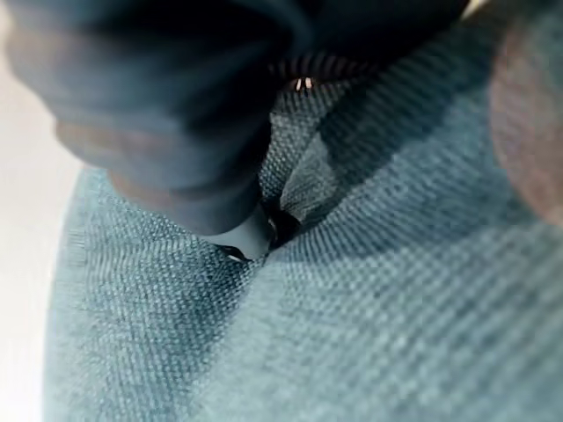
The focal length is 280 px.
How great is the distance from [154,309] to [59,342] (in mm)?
66

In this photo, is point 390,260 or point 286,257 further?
point 286,257

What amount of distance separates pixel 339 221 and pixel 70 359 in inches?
4.99

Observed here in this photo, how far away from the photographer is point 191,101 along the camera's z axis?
49mm

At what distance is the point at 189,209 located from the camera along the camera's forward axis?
75 mm

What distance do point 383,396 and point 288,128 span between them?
76mm

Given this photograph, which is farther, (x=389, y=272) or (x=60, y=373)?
(x=60, y=373)

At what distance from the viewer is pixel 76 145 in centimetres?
7.0

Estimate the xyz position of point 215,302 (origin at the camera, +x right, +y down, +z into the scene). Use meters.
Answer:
(-0.019, 0.028, 0.099)

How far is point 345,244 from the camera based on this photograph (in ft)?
0.234

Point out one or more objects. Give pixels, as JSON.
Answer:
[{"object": "teal cloth", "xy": [298, 185]}]

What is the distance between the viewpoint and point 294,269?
8.3 centimetres

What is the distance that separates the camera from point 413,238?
6.1cm

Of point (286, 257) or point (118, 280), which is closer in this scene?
point (286, 257)

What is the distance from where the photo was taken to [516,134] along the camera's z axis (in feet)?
0.178

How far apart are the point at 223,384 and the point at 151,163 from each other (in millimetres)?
72

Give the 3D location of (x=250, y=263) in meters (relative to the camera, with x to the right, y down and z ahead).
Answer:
(-0.007, 0.014, 0.100)

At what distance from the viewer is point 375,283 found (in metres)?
0.063
